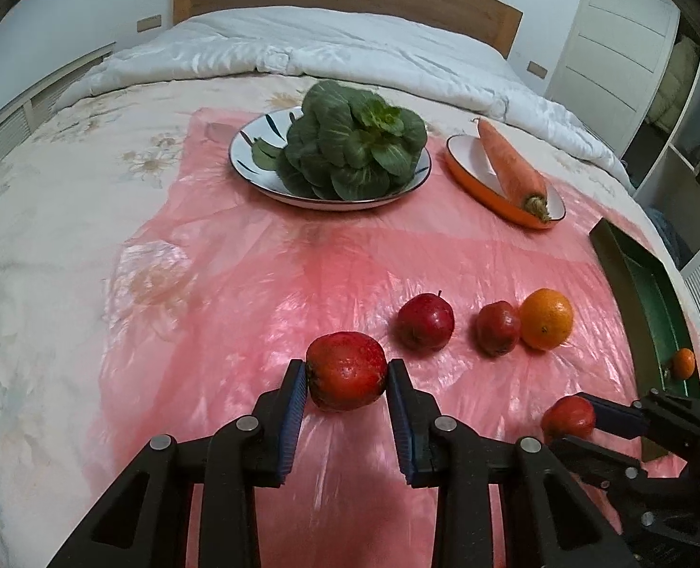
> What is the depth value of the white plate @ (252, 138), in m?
Approximately 0.264 m
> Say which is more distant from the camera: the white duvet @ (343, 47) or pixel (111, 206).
The white duvet @ (343, 47)
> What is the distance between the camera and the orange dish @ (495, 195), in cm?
Approximately 25.9 cm
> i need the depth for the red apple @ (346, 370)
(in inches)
Approximately 4.4 in
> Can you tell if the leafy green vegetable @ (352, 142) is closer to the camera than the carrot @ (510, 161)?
Yes
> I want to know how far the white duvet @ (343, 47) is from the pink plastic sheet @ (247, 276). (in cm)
Approximately 68.1 cm
